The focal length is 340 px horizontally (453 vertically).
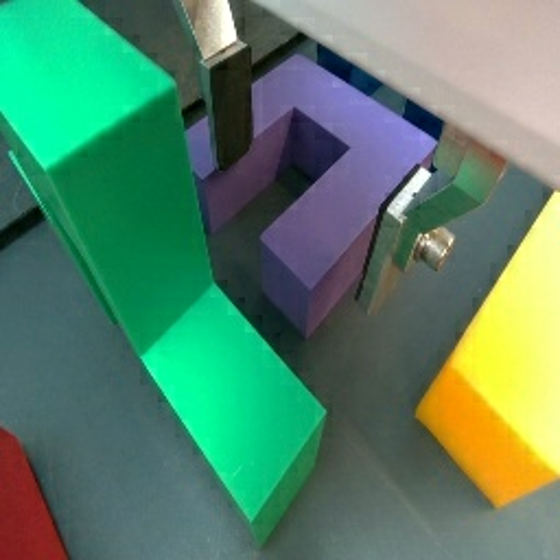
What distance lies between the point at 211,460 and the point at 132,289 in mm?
40

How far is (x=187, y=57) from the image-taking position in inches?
8.97

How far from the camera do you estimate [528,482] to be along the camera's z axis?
0.11m

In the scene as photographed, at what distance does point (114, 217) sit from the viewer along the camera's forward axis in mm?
78

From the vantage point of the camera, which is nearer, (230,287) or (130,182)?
(130,182)

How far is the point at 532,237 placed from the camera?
13.6 centimetres

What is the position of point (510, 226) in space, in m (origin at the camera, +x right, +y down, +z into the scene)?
(0.132, -0.023, 0.189)

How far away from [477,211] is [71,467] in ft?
0.73

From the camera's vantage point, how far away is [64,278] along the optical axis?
17.6 centimetres

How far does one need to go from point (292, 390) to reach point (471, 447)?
0.07m

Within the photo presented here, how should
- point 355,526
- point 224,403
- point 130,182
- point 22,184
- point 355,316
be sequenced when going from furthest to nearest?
point 22,184 > point 355,316 > point 355,526 > point 224,403 > point 130,182

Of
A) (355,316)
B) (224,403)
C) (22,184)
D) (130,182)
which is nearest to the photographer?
(130,182)

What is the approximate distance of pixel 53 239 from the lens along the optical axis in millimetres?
188

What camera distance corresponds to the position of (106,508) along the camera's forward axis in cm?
12.7

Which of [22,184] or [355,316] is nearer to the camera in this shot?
[355,316]

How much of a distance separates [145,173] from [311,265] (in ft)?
0.25

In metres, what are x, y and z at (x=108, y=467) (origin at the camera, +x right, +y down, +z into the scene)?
(-0.065, 0.055, 0.134)

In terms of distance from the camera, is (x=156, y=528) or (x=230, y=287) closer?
(x=156, y=528)

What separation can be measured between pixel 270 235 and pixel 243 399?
64 millimetres

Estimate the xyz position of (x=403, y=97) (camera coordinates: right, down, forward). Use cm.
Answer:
(9.4, -10.0, 24.5)

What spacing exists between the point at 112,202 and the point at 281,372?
0.06 meters

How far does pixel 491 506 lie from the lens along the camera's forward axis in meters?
0.13

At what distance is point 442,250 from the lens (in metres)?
0.12
